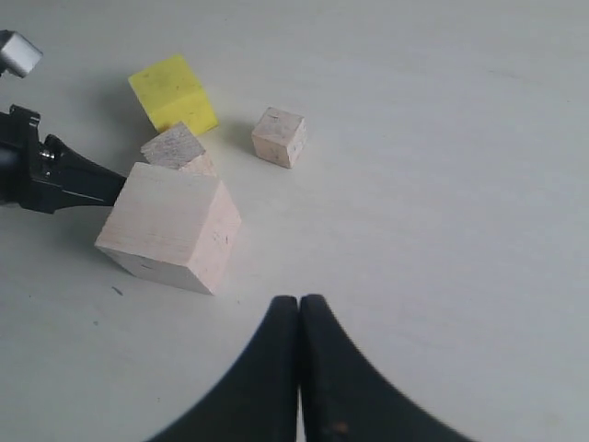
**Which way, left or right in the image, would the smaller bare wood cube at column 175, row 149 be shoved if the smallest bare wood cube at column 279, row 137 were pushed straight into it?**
left

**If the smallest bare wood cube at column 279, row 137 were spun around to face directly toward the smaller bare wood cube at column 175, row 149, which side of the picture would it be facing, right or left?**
left

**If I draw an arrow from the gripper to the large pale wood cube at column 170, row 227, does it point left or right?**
left

